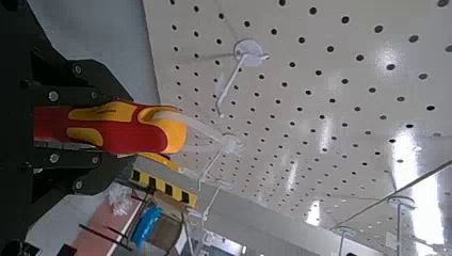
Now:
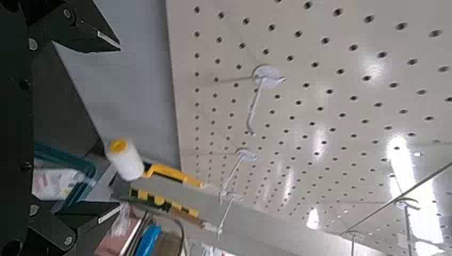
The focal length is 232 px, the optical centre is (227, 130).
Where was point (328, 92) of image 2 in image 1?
[317, 73]
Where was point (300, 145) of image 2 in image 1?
[287, 133]
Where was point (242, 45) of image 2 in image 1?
[221, 15]
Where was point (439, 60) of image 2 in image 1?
[446, 36]
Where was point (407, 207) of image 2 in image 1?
[401, 205]
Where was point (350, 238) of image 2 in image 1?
[340, 233]
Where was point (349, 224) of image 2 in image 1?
[339, 219]
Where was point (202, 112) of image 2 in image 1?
[184, 92]
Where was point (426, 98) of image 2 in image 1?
[428, 83]
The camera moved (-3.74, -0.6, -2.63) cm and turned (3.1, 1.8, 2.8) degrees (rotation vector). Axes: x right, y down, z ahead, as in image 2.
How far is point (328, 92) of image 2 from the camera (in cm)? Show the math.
Match in image 1: (317, 73)
Lens distortion: small
Without the rotation = (317, 73) rotated by (-3.1, -1.8, -2.8) degrees = (305, 83)
Parallax in x = 305 − 328 = -23 px
Pixels from centre = 305 − 227 = 78 px
Depth = (focal length × move right − pixels from centre × move ahead) / parallax = (232 × (-3.74) − 78 × (-2.63)) / (-23) = (-867.68 − (-205.14)) / (-23) = -662.54 / (-23) = 28.8 cm
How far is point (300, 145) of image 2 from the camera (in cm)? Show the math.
Match in image 1: (287, 133)
Lens distortion: small
Without the rotation = (287, 133) rotated by (-3.1, -1.8, -2.8) degrees = (280, 143)
Parallax in x = 280 − 300 = -20 px
Pixels from centre = 280 − 227 = 53 px
Depth = (focal length × move right − pixels from centre × move ahead) / parallax = (232 × (-3.74) − 53 × (-2.63)) / (-20) = (-867.68 − (-139.39)) / (-20) = -728.29 / (-20) = 36.4 cm
